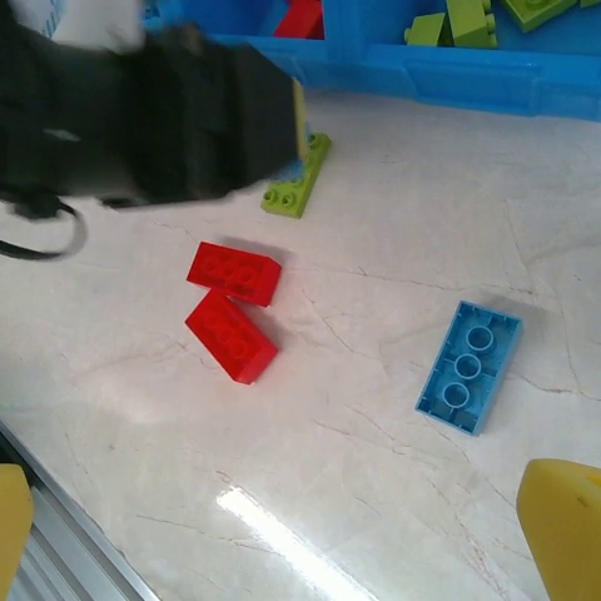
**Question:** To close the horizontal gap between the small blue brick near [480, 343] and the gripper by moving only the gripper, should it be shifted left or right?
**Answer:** Right

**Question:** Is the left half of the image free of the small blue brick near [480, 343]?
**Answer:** Yes

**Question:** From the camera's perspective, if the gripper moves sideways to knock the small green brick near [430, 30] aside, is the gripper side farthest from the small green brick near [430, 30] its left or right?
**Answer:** Left

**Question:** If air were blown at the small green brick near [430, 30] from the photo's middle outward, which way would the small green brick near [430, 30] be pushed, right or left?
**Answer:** Right

